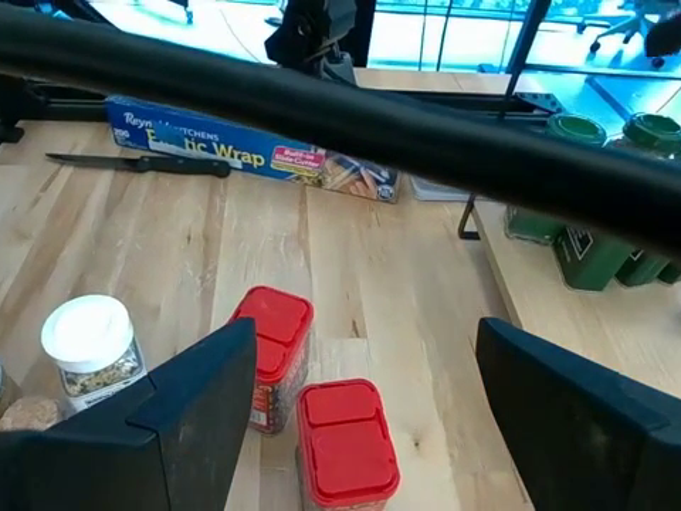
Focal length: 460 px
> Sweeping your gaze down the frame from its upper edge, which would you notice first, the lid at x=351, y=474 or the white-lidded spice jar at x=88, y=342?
the white-lidded spice jar
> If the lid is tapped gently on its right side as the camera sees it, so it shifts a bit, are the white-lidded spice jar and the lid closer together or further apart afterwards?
closer together
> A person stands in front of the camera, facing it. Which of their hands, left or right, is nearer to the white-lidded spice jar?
right
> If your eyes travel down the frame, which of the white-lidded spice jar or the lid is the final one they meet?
the lid
